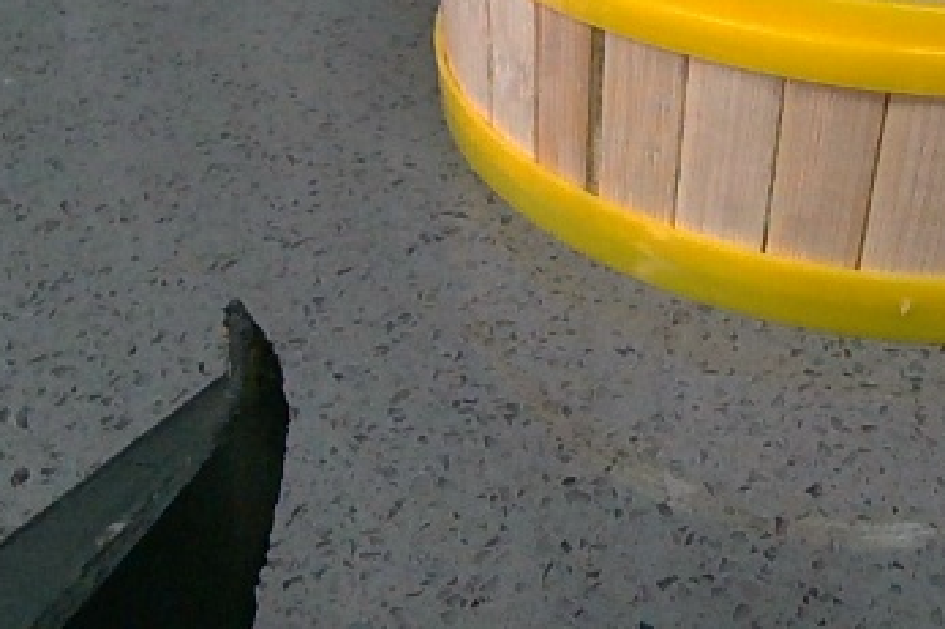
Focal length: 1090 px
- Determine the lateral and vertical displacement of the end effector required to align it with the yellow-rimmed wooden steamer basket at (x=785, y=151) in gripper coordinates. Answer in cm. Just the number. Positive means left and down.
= [-1.8, 2.2]
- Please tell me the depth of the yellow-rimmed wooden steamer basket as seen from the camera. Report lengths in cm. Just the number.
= 18.9
